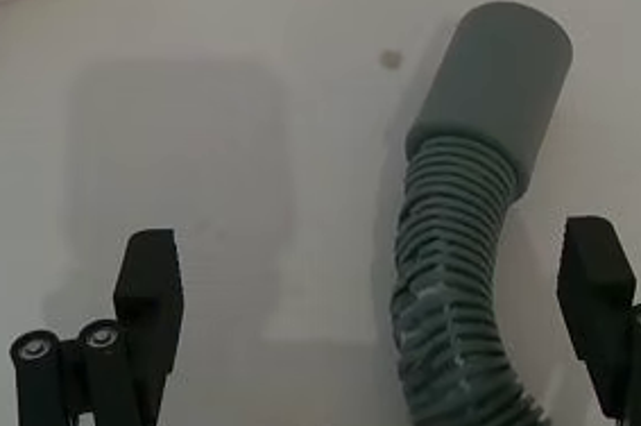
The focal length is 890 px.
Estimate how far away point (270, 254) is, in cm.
18.7
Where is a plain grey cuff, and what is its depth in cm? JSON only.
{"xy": [499, 75], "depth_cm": 18.7}
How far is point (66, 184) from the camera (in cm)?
18.9
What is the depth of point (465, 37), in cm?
19.7
